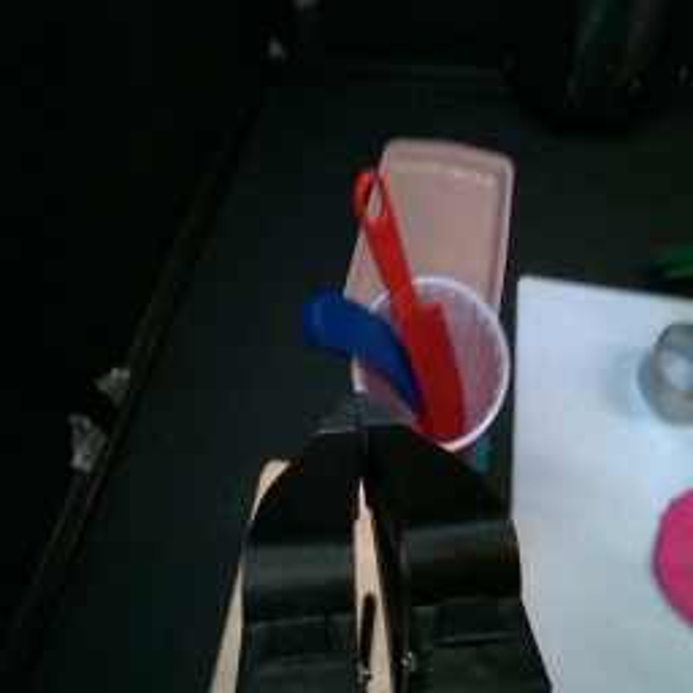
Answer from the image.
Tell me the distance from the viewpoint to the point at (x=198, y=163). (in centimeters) Roughly 47.6 centimetres.
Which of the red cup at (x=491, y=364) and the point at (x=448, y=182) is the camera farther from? The point at (x=448, y=182).
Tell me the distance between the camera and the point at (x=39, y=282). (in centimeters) Roughly 32.2 centimetres.
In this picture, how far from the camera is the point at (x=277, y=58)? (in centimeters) Roughly 56.5 centimetres.
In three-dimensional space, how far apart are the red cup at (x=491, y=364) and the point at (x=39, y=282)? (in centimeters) Roughly 33.9 centimetres.
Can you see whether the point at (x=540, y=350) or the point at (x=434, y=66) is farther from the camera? The point at (x=434, y=66).
